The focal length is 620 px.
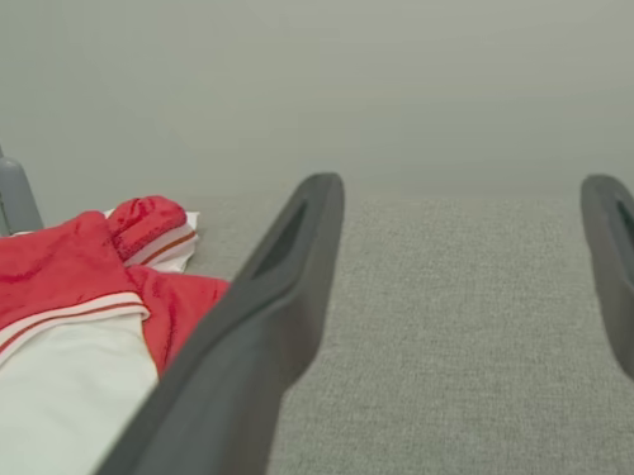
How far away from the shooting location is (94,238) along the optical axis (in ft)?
1.242

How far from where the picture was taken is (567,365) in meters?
0.276

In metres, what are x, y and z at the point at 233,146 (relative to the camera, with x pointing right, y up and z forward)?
(-0.101, 0.116, 0.826)

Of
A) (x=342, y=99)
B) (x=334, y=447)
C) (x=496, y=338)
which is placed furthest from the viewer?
(x=342, y=99)

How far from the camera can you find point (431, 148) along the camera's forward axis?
73.6 centimetres

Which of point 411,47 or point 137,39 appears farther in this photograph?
point 137,39

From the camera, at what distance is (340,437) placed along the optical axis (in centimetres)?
27.3

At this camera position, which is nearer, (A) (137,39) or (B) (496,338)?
(B) (496,338)

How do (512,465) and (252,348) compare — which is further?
(512,465)

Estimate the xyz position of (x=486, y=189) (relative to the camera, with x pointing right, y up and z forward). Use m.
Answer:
(0.204, 0.056, 0.738)

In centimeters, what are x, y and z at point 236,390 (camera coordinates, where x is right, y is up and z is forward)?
(-0.8, -1.6, 7.4)

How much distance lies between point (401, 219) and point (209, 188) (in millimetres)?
488

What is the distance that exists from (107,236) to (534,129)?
0.482 m

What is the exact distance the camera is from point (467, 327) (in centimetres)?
31.2

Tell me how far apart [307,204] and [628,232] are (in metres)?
0.048

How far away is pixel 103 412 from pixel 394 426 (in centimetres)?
11.7

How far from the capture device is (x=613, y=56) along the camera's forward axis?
606mm

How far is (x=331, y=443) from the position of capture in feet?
0.889

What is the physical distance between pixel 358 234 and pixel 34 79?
0.625 metres

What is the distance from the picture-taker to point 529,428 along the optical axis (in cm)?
25.3

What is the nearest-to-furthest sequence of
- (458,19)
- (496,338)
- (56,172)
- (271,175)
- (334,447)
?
(334,447) → (496,338) → (458,19) → (271,175) → (56,172)

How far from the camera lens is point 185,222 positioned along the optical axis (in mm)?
410

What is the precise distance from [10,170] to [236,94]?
14.36 inches
